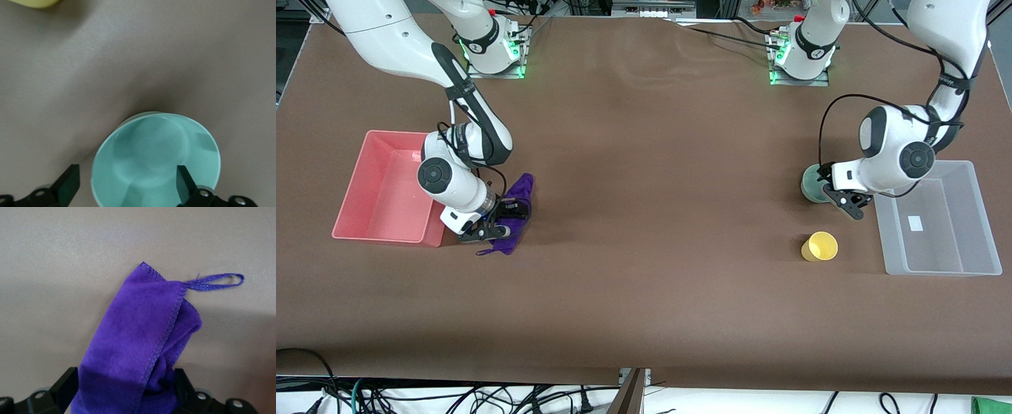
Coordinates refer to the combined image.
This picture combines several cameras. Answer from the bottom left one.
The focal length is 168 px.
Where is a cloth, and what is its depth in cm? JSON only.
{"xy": [142, 349], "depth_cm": 14.0}
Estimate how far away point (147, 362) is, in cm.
13.7
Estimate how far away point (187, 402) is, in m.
0.10
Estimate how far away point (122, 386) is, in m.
0.14
